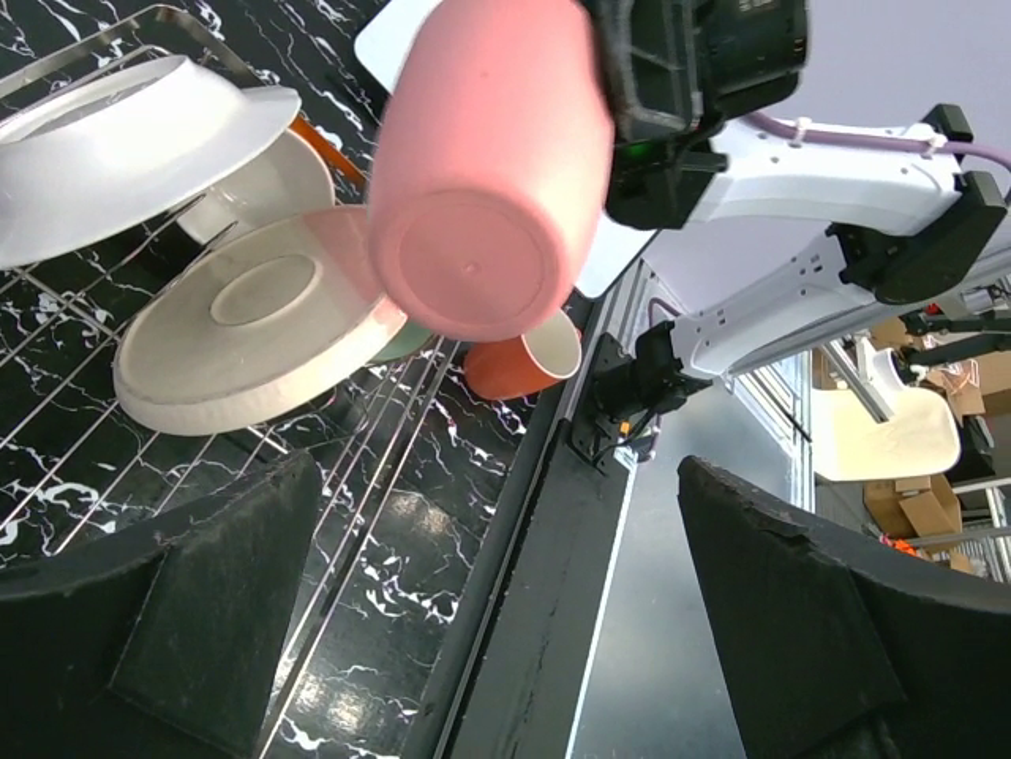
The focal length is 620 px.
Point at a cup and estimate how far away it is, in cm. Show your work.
Pixel: (517, 367)
Edge pixels: (467, 385), (580, 337)
Size in the image = sqrt((580 - 467)^2 + (385 - 337)^2) = 123 px
Real size ≈ 12.4 cm
Distance from the camera = focal length * real size / size in the image = 620 * 12.4 / 123 = 62.5 cm
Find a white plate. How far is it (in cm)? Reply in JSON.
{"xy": [111, 154], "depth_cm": 29.9}
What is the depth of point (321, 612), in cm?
46.0
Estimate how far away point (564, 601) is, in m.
0.623
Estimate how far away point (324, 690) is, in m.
0.443
